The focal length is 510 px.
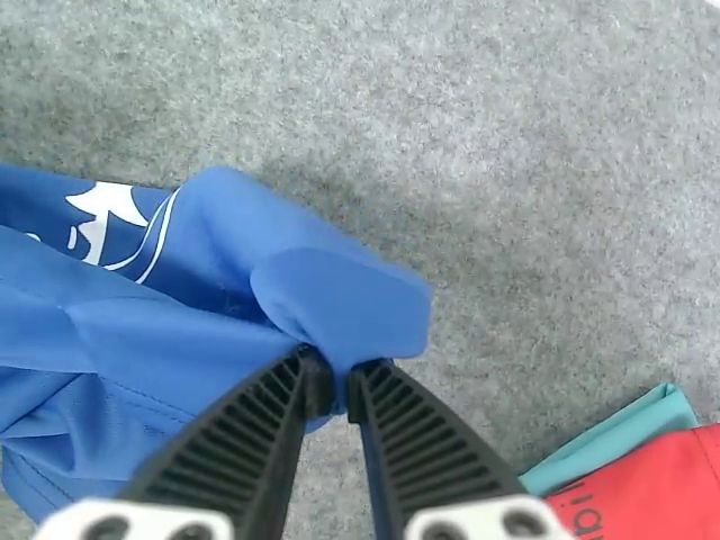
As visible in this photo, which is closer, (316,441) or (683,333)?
(316,441)

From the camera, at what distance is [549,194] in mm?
276

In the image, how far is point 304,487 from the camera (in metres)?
0.25

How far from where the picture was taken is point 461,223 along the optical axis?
266 mm

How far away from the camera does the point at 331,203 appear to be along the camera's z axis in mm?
254

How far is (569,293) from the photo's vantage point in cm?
27.7

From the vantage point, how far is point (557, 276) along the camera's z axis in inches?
10.84

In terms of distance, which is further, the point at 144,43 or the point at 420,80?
the point at 420,80

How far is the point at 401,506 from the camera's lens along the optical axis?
0.08m

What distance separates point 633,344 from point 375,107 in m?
0.19

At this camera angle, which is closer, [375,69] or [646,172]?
[375,69]

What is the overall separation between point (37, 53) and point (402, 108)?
17.1 cm

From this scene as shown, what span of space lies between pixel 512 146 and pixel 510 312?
8.9 cm

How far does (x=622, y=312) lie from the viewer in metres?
0.28

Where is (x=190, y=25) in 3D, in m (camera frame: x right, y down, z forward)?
(-0.086, -0.117, 0.243)

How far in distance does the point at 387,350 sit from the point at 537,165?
0.18 meters

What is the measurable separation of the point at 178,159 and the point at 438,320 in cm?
15.0

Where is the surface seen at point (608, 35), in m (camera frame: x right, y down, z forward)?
(0.133, -0.132, 0.286)

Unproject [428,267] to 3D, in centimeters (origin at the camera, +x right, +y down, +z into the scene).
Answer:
(2.9, -0.2, 26.2)

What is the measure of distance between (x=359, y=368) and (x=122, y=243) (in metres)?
0.14

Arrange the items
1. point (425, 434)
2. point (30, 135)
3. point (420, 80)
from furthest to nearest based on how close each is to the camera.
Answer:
1. point (420, 80)
2. point (30, 135)
3. point (425, 434)

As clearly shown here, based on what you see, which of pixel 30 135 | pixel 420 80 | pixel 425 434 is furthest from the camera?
pixel 420 80

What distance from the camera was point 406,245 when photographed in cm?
26.1
